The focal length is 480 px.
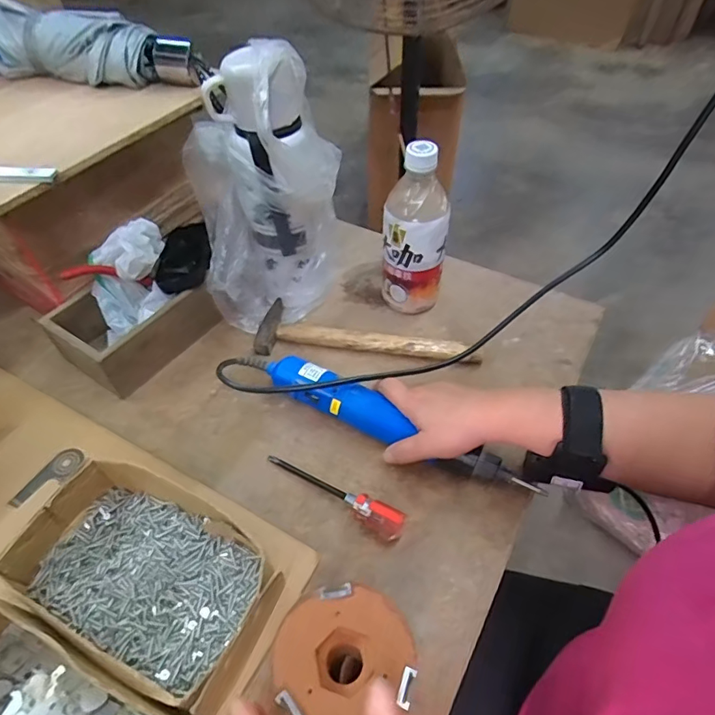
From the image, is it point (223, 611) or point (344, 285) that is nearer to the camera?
point (223, 611)

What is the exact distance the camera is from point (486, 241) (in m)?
1.65

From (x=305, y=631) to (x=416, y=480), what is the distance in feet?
0.61

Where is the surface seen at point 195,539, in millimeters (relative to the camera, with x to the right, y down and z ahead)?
(-121, 135, 360)

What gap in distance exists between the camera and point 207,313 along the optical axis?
534mm

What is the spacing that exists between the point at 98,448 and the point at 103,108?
33.4 centimetres

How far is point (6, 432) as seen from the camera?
1.523ft

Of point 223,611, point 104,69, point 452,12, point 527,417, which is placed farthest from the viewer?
point 452,12

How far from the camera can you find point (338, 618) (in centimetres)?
27.7

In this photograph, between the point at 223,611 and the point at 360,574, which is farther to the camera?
the point at 360,574

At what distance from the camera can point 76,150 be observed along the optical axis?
43.0 cm

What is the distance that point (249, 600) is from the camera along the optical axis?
33.4cm

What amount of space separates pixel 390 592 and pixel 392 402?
0.513ft

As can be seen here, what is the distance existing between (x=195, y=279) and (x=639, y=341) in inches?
53.73

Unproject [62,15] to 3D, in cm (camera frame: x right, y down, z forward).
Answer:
(-30.0, -34.7, 49.1)

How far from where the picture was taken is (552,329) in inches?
21.56

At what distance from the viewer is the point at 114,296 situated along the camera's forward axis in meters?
0.52

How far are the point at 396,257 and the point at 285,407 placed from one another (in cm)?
19.6

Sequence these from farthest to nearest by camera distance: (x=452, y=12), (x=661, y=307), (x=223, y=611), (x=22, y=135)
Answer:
(x=661, y=307), (x=452, y=12), (x=22, y=135), (x=223, y=611)

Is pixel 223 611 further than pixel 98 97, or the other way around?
pixel 98 97

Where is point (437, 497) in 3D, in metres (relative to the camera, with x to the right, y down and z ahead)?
(0.070, 0.123, 0.424)

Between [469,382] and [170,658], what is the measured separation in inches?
14.11

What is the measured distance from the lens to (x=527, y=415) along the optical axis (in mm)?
372
